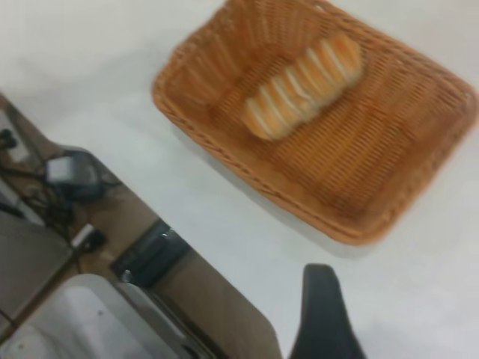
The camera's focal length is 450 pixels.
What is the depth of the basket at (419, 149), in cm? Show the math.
Real span ~ 28.0 cm
Edges: (205, 24), (424, 188)
Span in the image = sqrt((424 - 205)**2 + (188 - 24)**2) = 274 px
Depth = focal length * real span / span in the image = 450 * 28.0 / 274 = 46.0 cm
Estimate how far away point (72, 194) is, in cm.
150.8
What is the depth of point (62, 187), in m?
1.493
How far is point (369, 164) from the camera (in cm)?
50.1
